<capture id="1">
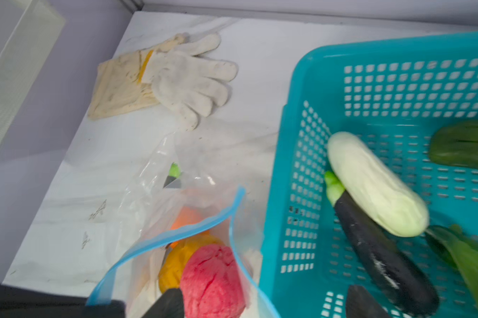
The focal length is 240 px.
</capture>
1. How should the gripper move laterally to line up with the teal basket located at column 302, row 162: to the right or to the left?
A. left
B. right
B.
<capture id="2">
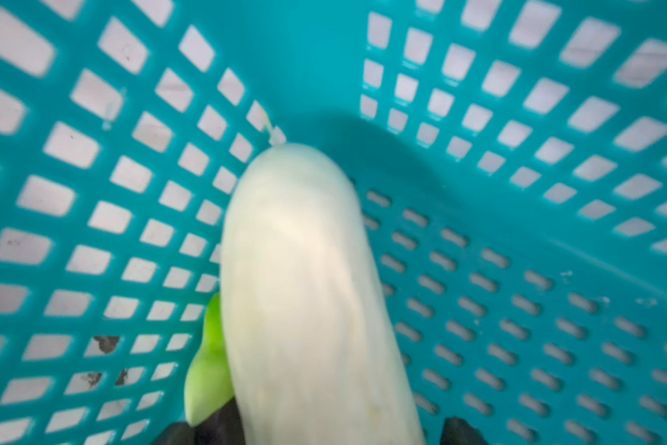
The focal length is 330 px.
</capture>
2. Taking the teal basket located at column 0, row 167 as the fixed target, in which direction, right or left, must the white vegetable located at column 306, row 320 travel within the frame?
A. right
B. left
B.
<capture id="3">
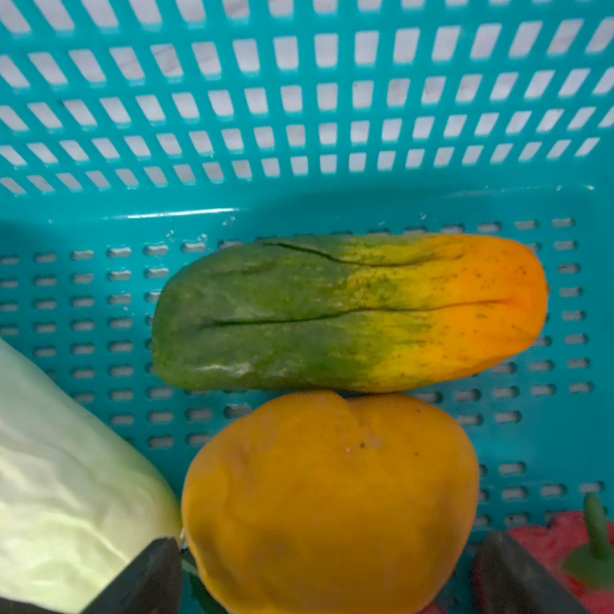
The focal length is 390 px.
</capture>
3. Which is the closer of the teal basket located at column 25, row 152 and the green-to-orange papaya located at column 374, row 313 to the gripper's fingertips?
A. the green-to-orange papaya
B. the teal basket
A.
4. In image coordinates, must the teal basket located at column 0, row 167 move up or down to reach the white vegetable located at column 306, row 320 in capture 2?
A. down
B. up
A.
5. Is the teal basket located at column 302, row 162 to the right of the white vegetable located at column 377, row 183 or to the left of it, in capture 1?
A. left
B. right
A.
